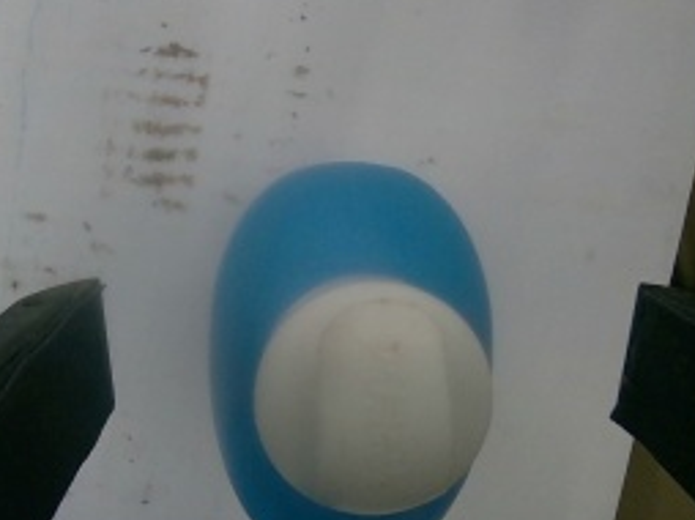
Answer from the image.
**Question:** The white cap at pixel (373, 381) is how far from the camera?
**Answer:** The estimated depth of the white cap at pixel (373, 381) from the camera is 70 mm.

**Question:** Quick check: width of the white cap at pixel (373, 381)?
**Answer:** Measured across, the white cap at pixel (373, 381) comes to 31 mm.

